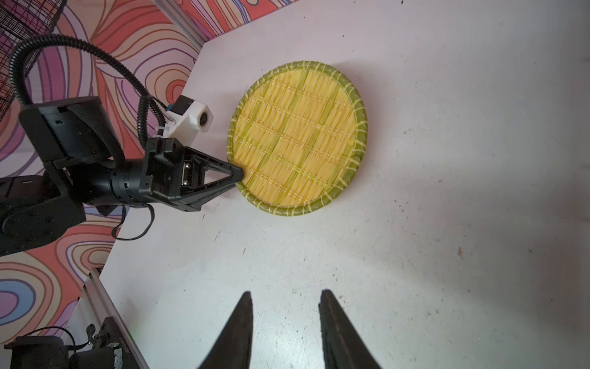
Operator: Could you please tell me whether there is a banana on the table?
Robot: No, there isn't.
Operator: Depth reading at the yellow striped plate at (297, 137)? Round it.
Robot: 27 centimetres
Operator: Check if the point at (212, 217) is closer to camera than the point at (237, 28). (yes/no)
Robot: yes
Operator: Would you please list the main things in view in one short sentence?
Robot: A round yellow woven tray with a green rim, a black robot arm with a gripper, two dark gripper fingers at the bottom edge, a white tabletop and a colorful swirl-patterned backdrop are in view.
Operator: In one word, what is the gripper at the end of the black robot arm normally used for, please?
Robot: Grasping
